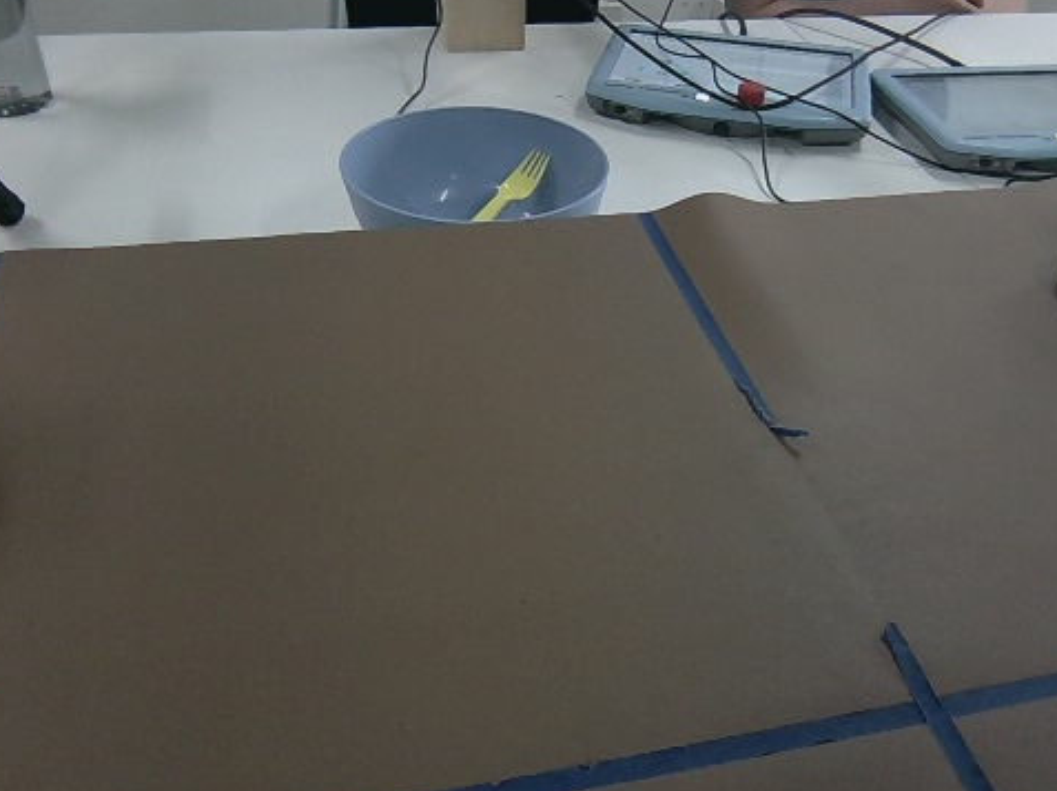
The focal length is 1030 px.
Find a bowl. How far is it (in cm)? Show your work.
Pixel: (422, 169)
Edges: (342, 173), (605, 155)
Apparent size = sqrt((605 - 342)**2 + (173 - 155)**2) = 264 px
Actual size ~ 19.6 cm
Distance from the camera = focal length * actual size / apparent size = 1030 * 19.6 / 264 = 76.5 cm
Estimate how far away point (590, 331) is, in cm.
57.9
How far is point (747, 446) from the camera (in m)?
0.51
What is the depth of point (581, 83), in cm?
114.4
